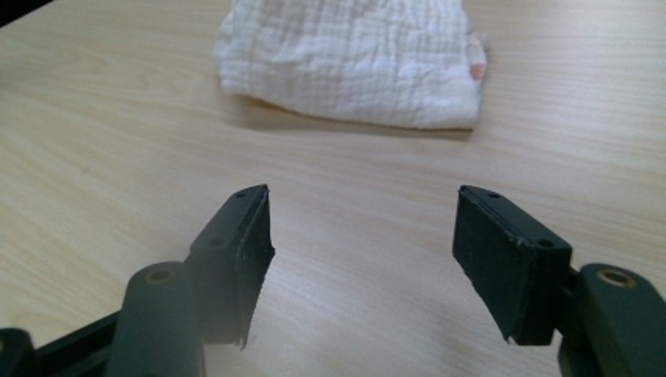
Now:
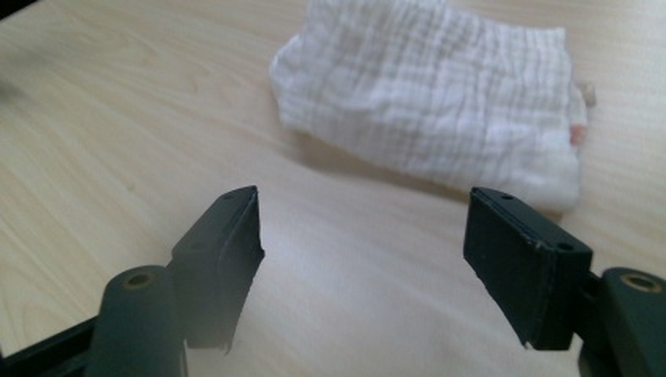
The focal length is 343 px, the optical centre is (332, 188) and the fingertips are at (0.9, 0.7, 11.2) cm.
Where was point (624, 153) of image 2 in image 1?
[516, 81]
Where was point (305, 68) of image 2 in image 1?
[237, 33]
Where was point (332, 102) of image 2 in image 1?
[263, 59]
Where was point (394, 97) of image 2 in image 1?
[316, 49]
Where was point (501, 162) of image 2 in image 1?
[413, 92]
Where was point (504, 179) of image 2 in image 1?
[418, 105]
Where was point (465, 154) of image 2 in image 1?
[382, 89]
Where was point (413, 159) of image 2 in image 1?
[340, 100]
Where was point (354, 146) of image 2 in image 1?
[288, 98]
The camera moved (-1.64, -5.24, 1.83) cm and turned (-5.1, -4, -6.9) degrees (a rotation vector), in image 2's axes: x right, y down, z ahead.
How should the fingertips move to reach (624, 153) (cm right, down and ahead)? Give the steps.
In image 1: (516, 81)
Lens distortion: small
Without the rotation = (516, 81) rotated by (5.1, 4, 6.9) degrees = (569, 67)
Shift in y = 67 − 153 = -86 px
Pixels from centre = 67 − 188 = -121 px
Depth = (focal length × move down − pixels from centre × move ahead) / shift = (343 × (-5.24) − (-121) × 1.83) / (-86) = (-1797.32 − (-221.43)) / (-86) = -1575.89 / (-86) = 18.3 cm
Right of the camera ≈ 15.8 cm
Down from the camera ≈ -1.9 cm
From the fingertips = (right, down, depth) − fingertips = (15.8, -1.9, 18.3) − (0.9, 0.7, 11.2) = (14.9, -2.6, 7.1) cm
Between the fingers? no
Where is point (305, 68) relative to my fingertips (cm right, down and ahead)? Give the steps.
In image 1: (237, 33)
Lens distortion: small
Without the rotation = (237, 33) rotated by (5.1, 4, 6.9) degrees = (280, -12)
Shift in y = -12 − 68 = -80 px
Pixels from centre = -12 − 188 = -200 px
Depth = (focal length × move down − pixels from centre × move ahead) / shift = (343 × (-5.24) − (-200) × 1.83) / (-80) = (-1797.32 − (-366)) / (-80) = -1431.32 / (-80) = 17.9 cm
Right of the camera = (x − centre x) × depth / focal length = (305 − 332) × 17.9 / 343 = -1.4 cm
Down from the camera = (y − centre y) × depth / focal length = (68 − 188) × 17.9 / 343 = -6.3 cm
From the fingertips = (right, down, depth) − fingertips = (-1.4, -6.3, 17.9) − (0.9, 0.7, 11.2) = (-2.3, -7.0, 6.7) cm
Between the fingers? no
